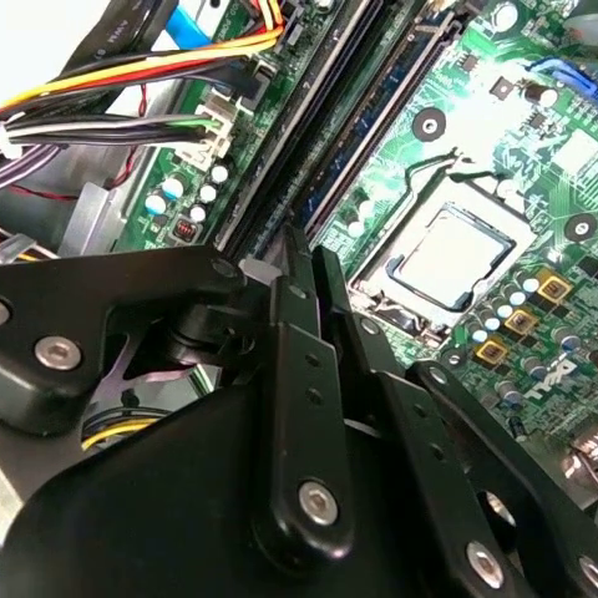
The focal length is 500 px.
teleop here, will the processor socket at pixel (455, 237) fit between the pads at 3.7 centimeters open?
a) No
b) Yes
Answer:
a
